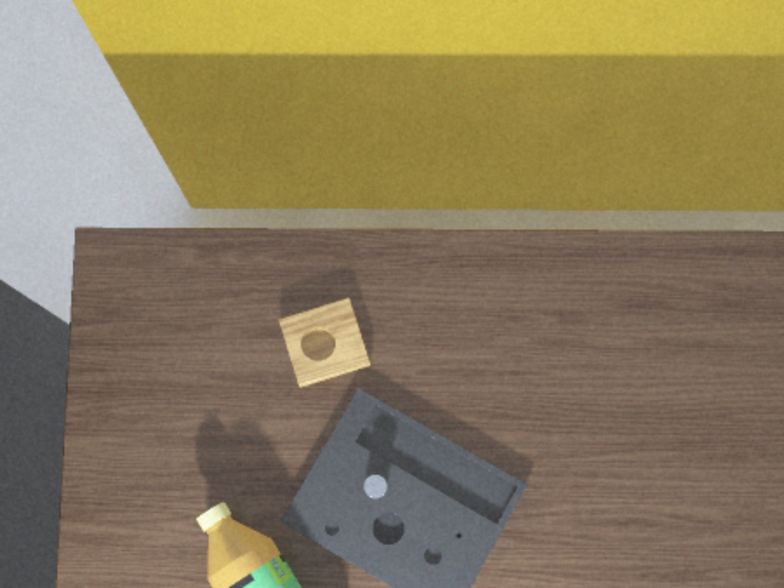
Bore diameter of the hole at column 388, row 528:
30 mm
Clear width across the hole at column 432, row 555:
16 mm
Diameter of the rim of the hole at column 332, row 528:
14 mm
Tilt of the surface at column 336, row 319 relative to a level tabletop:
1 degree
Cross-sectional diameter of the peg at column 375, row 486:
21 mm
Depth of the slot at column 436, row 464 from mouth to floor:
9 mm
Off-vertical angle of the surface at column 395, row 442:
90 degrees
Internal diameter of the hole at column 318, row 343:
34 mm
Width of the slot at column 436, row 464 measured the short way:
42 mm
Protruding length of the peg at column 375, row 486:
22 mm
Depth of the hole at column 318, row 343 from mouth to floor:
15 mm
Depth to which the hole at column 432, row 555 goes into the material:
7 mm
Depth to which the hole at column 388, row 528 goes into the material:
11 mm
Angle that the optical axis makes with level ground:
77 degrees
